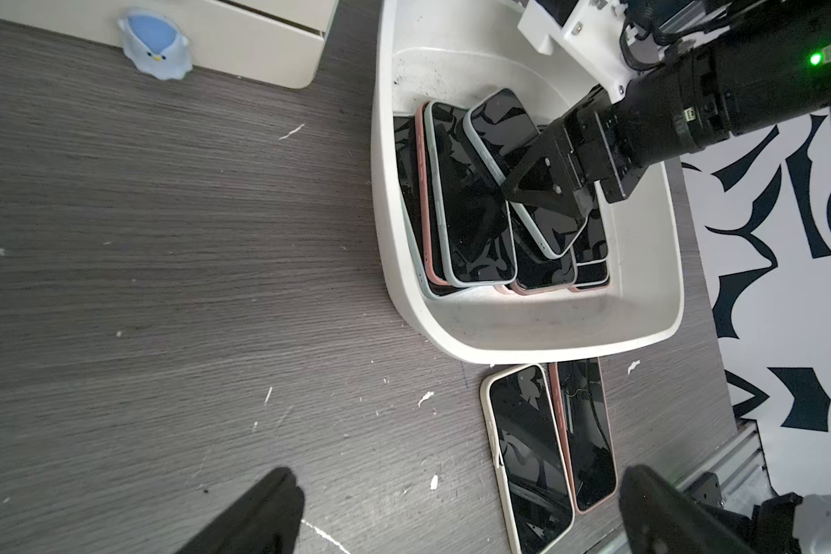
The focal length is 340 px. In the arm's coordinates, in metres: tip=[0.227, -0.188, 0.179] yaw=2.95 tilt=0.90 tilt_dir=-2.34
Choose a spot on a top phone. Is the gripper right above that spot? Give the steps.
Top phone: at (506, 130)
Going straight down, the gripper lands at: (314, 430)
Gap right in the picture ≈ 0.130 m
Gap up in the picture ≈ 0.234 m
Picture right, in the arm's axes = (cos(yaw), sin(yaw)) = (cos(2.95), sin(2.95)) = (-0.982, 0.190)
Picture up, in the arm's axes = (-sin(yaw), cos(yaw)) = (-0.190, -0.982)
Move = gap right × picture right + gap up × picture up = 0.130 × (-0.982, 0.190) + 0.234 × (-0.190, -0.982) = (-0.172, -0.205) m
Goal = tip + move = (0.227, -0.188) + (-0.172, -0.205) = (0.055, -0.393) m
Length of the move = √((-0.172)² + (-0.205)²) = 0.268 m
Lined up (within 0.02 m)? 0.268 ≥ 0.02, so no
